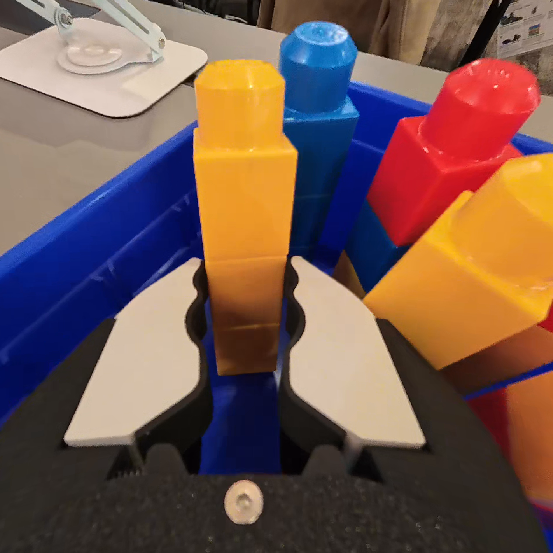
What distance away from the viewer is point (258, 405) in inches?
6.58

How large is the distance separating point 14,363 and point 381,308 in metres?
0.127

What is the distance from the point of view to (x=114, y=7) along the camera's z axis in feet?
0.910

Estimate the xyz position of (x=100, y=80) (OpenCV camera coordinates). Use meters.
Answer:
(-0.196, -0.216, 0.334)

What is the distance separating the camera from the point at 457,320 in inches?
3.65

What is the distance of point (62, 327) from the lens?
111 mm

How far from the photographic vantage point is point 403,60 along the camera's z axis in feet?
3.845

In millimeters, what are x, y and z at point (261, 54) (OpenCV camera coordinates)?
(-21, -277, 401)

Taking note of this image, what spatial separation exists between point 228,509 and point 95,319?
0.104 meters

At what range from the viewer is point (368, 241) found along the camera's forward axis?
0.499 feet

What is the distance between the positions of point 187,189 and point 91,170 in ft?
0.585

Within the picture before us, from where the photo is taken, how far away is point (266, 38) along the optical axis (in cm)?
42.7

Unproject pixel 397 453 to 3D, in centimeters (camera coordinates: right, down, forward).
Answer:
(2.3, 3.4, 6.2)

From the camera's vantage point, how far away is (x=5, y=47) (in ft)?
1.208

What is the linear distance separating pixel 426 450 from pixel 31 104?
16.94 inches

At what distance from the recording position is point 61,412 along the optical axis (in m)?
0.061
